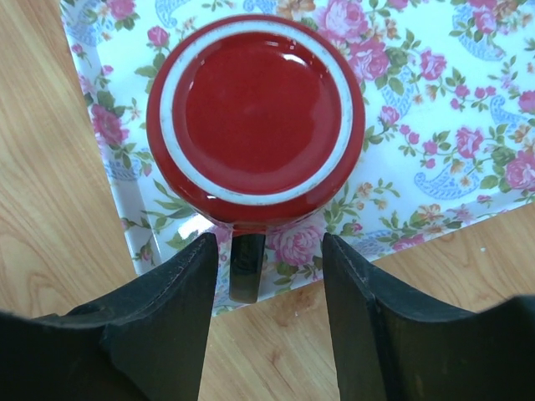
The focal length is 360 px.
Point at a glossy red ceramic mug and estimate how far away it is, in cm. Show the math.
Location: (255, 112)
Edge pixels: (204, 27), (308, 215)
Apparent span = sqrt((308 - 204)^2 + (215 - 27)^2) = 215 px
Actual span: about 7.9 cm
Distance from the camera = focal length * actual span / apparent span = 360 * 7.9 / 215 = 13.2 cm
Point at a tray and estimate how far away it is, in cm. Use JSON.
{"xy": [496, 125], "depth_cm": 22.2}
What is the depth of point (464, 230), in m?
0.22
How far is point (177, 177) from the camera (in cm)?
12.5
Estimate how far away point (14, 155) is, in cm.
21.2
